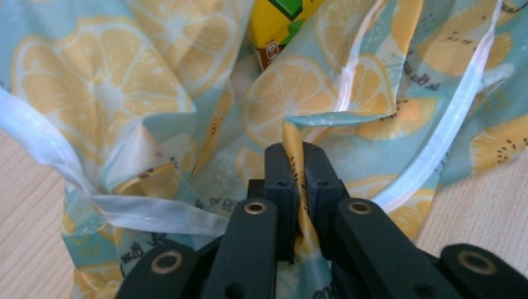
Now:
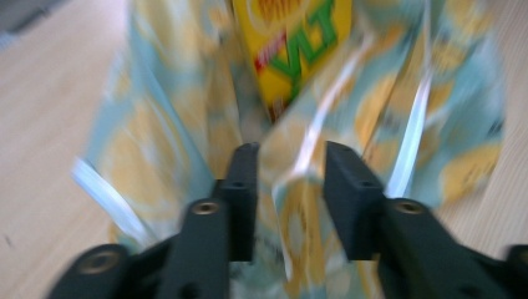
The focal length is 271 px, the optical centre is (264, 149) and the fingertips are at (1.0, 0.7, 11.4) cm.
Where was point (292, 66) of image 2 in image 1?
[291, 4]
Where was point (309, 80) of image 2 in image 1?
[312, 15]
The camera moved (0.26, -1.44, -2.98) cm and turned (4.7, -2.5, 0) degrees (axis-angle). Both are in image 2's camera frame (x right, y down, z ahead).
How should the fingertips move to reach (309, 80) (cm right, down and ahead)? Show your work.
Match in image 1: (312, 15)
Lens distortion: small
With the camera's turn undone = (312, 15) rotated by (-4.7, 2.5, 0) degrees = (322, 41)
Shift in y = 41 - 80 = -39 px
Pixels from centre = 41 - 149 = -108 px
Depth = (focal length · move down - pixels from centre · move ahead) / shift = (271 · (-1.44) - (-108) · (-2.98)) / (-39) = (-390.24 - 321.84) / (-39) = -712.08 / (-39) = 18.3 cm
Right of the camera = (x - centre x) · depth / focal length = (309 - 264) · 18.3 / 271 = 3.0 cm
Down from the camera = (y - centre y) · depth / focal length = (80 - 149) · 18.3 / 271 = -4.7 cm
Offset = (right, down, depth) - fingertips = (3.0, -4.7, 18.3) - (1.0, 0.7, 11.4) = (2.0, -5.4, 6.9) cm
Would the fingertips close on that exact spot? no
